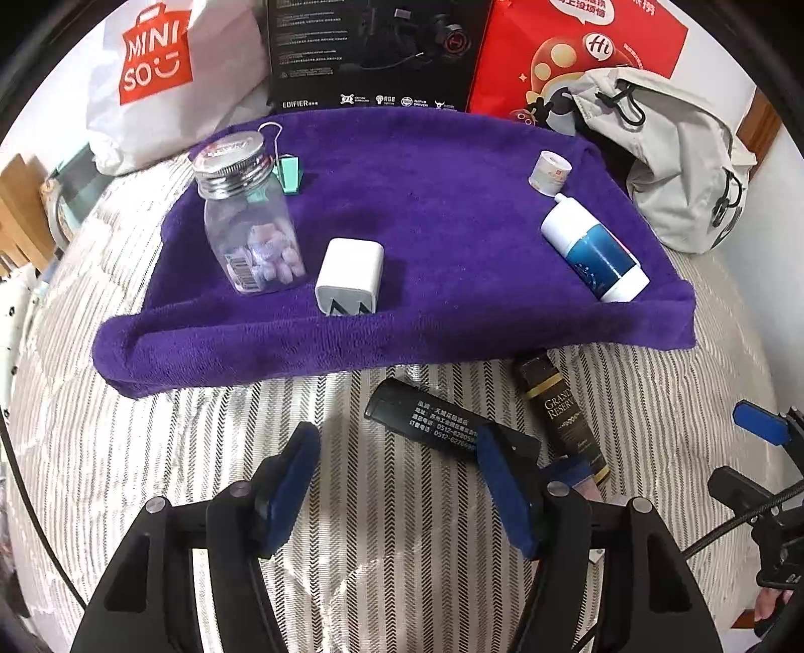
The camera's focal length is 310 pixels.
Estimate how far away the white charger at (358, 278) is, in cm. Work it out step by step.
True size ≈ 2.7 cm
Endpoints: (320, 273), (380, 282)
Apparent size = sqrt((380 - 320)^2 + (282 - 273)^2) = 61 px
Distance = focal length * true size / apparent size = 310 * 2.7 / 61 = 13.7 cm
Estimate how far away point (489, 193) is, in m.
0.203
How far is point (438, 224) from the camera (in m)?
0.182
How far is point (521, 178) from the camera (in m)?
0.220
